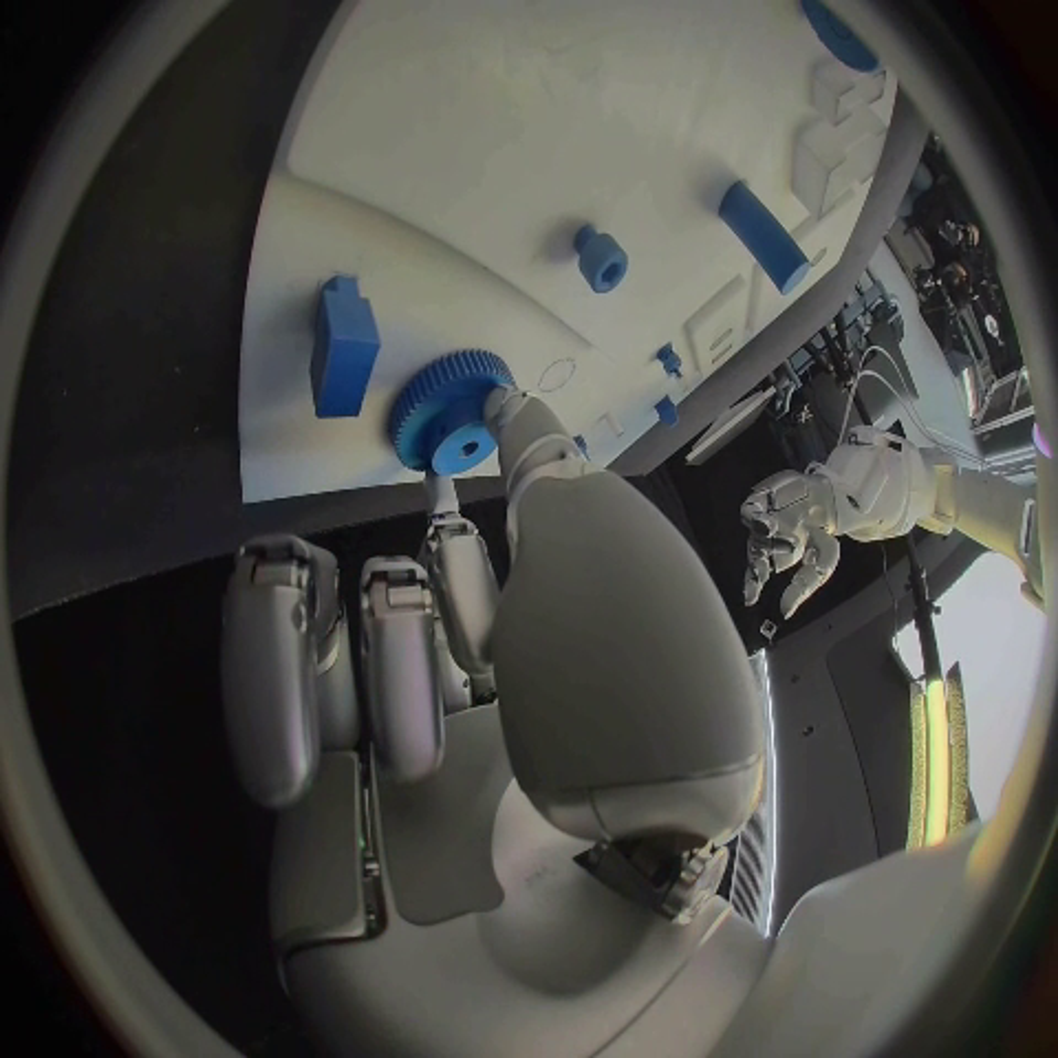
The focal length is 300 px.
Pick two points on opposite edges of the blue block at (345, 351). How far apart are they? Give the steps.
True size: about 3.1 cm
Edges: (339, 417), (353, 279)
Apparent size = sqrt((353 - 339)^2 + (417 - 279)^2) = 139 px
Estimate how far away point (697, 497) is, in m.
2.11
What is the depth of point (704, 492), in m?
2.08
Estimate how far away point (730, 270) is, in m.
0.14
